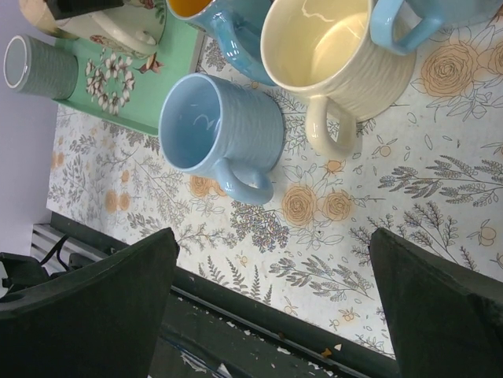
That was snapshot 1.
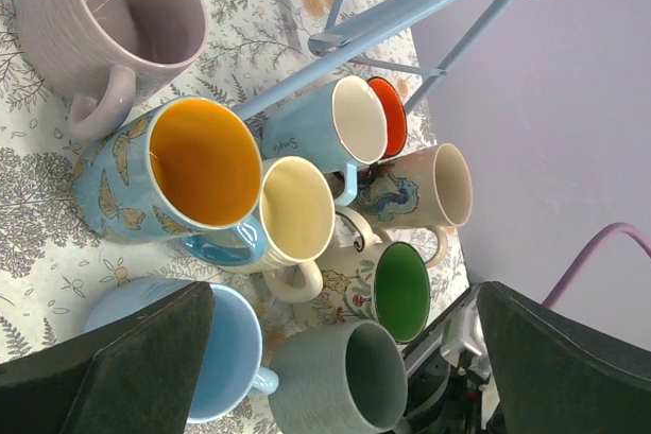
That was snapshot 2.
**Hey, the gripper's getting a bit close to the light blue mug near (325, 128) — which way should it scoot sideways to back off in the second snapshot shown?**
Right.

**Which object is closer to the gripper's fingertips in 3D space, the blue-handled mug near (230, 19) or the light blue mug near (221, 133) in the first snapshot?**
The light blue mug.

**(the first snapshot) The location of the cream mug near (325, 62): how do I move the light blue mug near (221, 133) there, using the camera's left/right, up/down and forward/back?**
3.7 in right, then 2.9 in up, then 1.3 in forward.

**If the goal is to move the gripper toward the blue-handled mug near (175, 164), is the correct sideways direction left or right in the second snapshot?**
Left.

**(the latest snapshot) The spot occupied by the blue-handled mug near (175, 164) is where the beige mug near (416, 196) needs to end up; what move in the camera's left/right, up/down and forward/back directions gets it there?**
8.1 in left, then 0.7 in up, then 4.7 in back.

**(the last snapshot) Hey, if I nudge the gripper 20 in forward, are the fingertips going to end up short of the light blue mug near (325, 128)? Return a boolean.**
False

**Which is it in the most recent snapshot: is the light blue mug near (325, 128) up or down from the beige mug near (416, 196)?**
Up.

